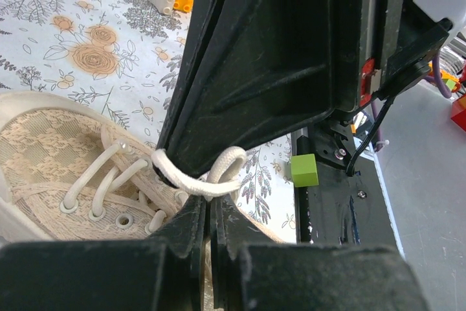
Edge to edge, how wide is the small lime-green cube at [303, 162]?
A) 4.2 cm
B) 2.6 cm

B

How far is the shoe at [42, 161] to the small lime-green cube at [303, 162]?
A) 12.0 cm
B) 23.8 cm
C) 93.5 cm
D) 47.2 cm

B

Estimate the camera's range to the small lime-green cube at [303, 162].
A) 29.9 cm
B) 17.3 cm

A

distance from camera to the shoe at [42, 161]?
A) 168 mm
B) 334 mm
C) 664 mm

A

